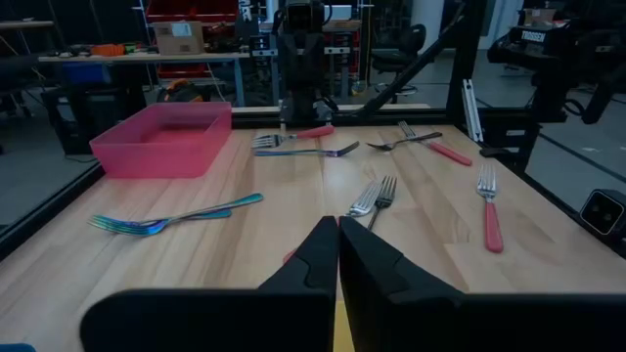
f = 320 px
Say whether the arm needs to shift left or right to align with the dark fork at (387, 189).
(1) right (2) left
(1)
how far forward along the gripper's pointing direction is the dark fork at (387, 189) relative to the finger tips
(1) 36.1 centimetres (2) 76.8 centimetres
(1)
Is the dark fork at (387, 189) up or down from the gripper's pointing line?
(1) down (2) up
(1)
